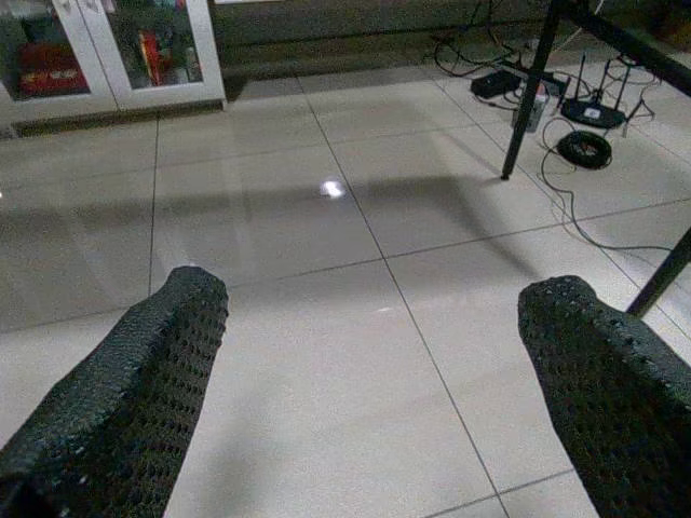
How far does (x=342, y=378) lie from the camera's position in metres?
0.84

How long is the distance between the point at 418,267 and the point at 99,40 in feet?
3.75

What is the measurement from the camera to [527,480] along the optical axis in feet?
2.33

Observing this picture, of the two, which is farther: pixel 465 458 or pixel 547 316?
pixel 465 458

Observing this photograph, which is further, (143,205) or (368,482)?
(143,205)

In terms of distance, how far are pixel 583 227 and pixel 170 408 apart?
4.049ft

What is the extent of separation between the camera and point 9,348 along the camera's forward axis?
87.2 centimetres

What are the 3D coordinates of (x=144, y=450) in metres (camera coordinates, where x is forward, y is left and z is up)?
(0.063, 0.029, -0.029)

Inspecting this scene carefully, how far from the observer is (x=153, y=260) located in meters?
1.03

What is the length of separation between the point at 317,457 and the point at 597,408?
0.74m

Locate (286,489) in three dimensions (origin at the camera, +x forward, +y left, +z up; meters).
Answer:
(0.705, 0.094, -0.380)

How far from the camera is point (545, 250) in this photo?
3.478ft

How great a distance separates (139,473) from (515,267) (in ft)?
3.46

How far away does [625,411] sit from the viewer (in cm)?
6.8

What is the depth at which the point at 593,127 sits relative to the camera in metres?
1.47

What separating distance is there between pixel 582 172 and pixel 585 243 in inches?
12.42

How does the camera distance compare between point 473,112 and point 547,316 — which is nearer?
point 547,316

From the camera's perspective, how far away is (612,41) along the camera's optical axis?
0.78 m

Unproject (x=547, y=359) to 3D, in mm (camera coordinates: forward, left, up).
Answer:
(91, -42, -22)

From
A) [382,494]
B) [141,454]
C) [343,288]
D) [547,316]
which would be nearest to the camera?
[141,454]

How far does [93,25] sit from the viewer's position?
4.097 feet

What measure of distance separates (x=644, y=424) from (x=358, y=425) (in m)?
0.76

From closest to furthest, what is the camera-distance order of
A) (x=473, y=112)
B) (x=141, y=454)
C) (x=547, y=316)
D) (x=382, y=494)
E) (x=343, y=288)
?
(x=141, y=454) → (x=547, y=316) → (x=382, y=494) → (x=343, y=288) → (x=473, y=112)
